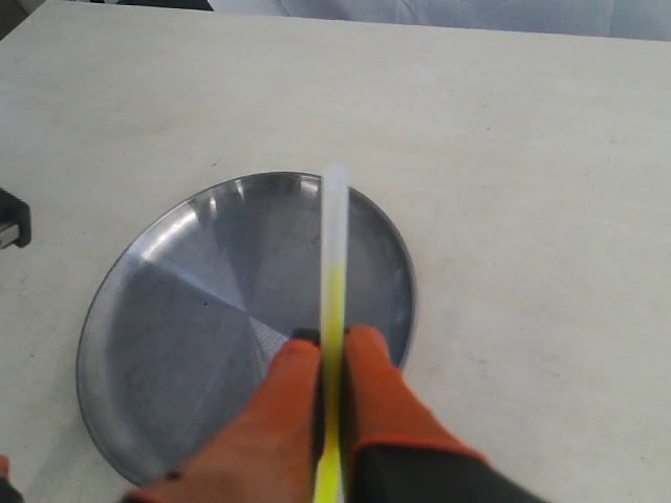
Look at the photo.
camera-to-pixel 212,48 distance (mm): 614
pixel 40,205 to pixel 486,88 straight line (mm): 450
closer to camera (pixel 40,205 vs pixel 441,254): pixel 441,254
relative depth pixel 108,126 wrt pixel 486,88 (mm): 111
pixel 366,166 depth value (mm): 450
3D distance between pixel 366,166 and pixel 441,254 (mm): 112
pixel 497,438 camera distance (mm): 305
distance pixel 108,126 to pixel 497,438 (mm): 499
